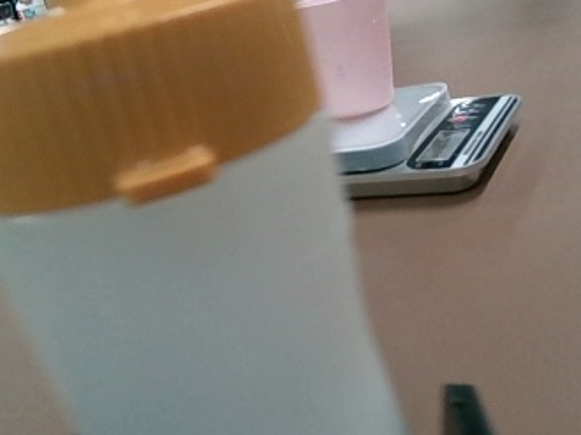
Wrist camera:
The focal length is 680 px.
What is the distance between the camera and the orange cap @ (122,81)?
1) 0.041 meters
2) 0.174 meters
3) 0.084 meters
3

Give me the range from the camera to the point at (4,203).
1) 0.694 meters
2) 0.090 meters
3) 0.351 meters
4) 0.177 meters
2

Say which is more distant from the camera: the point at (166,178) or the point at (497,228).
1) the point at (497,228)
2) the point at (166,178)
1

Judging by depth only, is the point at (337,388) nearer to the viewer than the point at (412,127)?
1) No
2) Yes
2

Work out how far the point at (301,280) is from the camera's viewpoint.
1) 0.104 meters
2) 0.068 meters
1

What's the distance to the point at (110,140) from the camera position?
1) 0.345 meters
2) 0.172 meters
3) 0.086 meters
3

